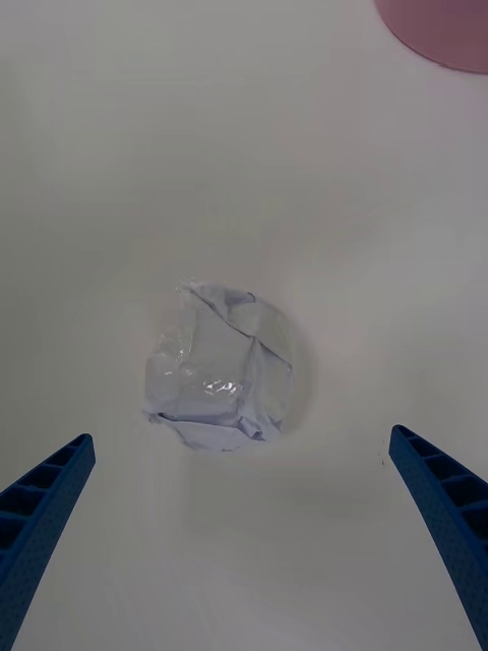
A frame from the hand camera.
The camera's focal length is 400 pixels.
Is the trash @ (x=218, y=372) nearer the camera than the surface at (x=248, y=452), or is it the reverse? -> the trash @ (x=218, y=372)
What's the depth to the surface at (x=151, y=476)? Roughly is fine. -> 0.22 m
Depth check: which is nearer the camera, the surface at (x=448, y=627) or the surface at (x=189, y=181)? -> the surface at (x=448, y=627)
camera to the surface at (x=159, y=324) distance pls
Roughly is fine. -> 0.23 m
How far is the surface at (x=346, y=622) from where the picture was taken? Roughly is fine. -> 0.20 m
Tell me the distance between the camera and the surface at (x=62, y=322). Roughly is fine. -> 0.24 m
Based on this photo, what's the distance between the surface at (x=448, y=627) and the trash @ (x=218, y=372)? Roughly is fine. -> 0.18 m
